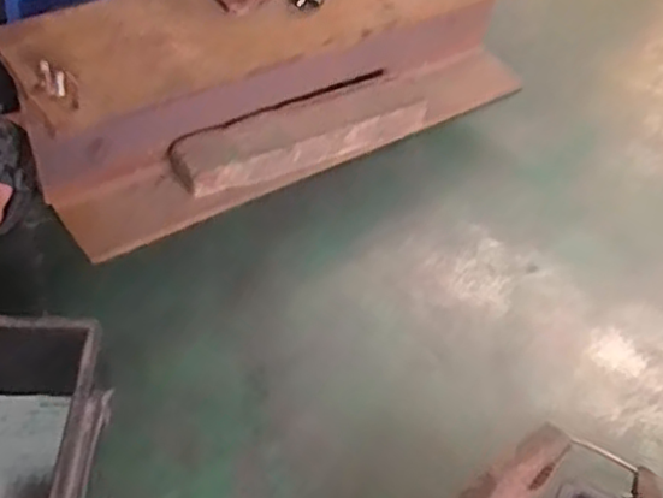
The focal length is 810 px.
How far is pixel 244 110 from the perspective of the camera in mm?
1006

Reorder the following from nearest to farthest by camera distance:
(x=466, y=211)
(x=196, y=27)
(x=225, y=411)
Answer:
(x=225, y=411)
(x=196, y=27)
(x=466, y=211)

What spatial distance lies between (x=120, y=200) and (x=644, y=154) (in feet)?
2.33

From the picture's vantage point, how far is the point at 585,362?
2.922ft

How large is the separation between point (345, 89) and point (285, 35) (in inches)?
7.47

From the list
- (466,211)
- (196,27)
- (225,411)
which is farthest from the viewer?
(466,211)

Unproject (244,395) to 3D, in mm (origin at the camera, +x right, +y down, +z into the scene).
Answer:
(-89, 149, 824)

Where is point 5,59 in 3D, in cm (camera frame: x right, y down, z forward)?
(-33.0, -19.2, 80.8)

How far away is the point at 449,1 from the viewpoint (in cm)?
100.7

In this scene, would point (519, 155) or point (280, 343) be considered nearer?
point (280, 343)

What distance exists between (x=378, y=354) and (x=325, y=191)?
240 millimetres

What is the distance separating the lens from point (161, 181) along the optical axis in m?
0.98

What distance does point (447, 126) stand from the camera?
3.664ft

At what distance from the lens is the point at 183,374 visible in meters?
0.83

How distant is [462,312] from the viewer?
93.0 cm

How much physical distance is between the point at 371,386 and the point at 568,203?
0.39 meters

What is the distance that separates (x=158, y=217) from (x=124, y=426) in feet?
0.91

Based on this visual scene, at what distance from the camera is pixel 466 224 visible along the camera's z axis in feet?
3.31

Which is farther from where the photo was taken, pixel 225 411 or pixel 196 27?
pixel 196 27

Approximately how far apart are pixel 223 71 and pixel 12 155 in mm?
279

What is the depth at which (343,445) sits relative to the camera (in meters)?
0.81

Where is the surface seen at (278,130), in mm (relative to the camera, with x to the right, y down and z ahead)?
(-67, -150, 1016)

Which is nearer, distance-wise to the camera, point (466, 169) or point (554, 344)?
point (554, 344)
